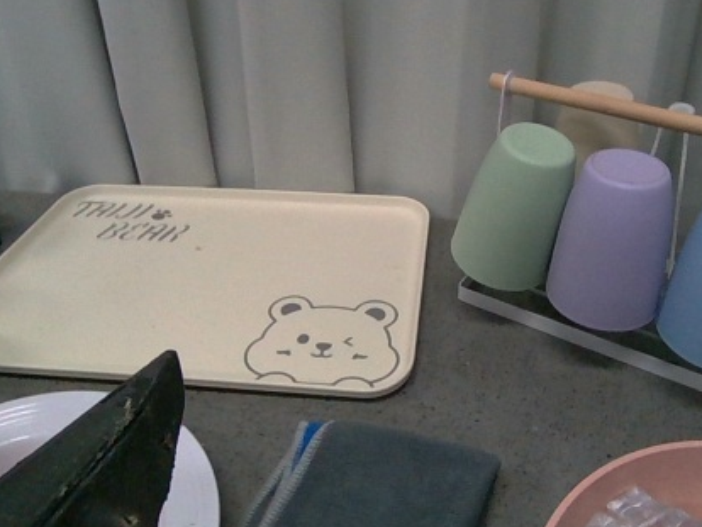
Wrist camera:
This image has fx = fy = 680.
pixel <468, 332> range from camera: 52.7 centimeters.
pixel <550, 341> behind pixel <482, 492> (depth): 12.4 centimeters.
viewer distance to pixel <529, 277>: 47.8 centimeters.
pixel <468, 332> to pixel <529, 277> straight line: 7.5 centimeters.
proximity winner pixel <170, 344> vs pixel <107, 482>: Pixel <107, 482>.
pixel <177, 477> range from camera: 40.2 centimeters.
pixel <550, 341>–pixel <107, 482> distance: 47.2 centimeters.
